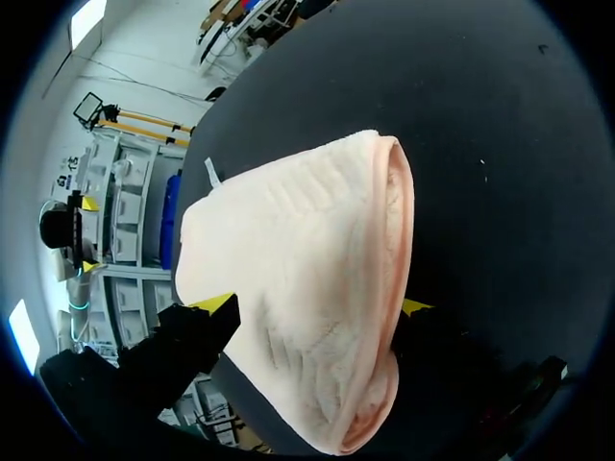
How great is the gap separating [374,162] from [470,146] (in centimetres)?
6.1

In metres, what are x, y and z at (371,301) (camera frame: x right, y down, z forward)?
(0.022, 0.028, 0.071)

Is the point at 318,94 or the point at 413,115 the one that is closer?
the point at 413,115

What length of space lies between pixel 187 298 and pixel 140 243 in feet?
5.707

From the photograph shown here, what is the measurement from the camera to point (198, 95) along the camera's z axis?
1.656 meters

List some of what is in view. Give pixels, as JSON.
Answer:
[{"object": "towel", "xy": [307, 279]}]

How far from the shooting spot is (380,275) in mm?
73

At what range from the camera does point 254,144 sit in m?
0.229

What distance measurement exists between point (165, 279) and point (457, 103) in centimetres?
204.7

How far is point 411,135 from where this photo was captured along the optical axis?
99mm

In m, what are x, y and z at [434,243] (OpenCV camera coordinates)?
(0.062, 0.008, 0.089)

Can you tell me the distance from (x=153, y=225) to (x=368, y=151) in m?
2.188

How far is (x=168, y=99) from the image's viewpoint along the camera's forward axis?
1435 millimetres

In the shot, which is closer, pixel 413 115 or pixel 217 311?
pixel 217 311

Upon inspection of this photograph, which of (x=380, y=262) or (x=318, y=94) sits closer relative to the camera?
(x=380, y=262)

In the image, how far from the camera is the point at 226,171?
282mm

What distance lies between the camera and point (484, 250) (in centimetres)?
6.9

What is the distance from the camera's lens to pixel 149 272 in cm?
134.0
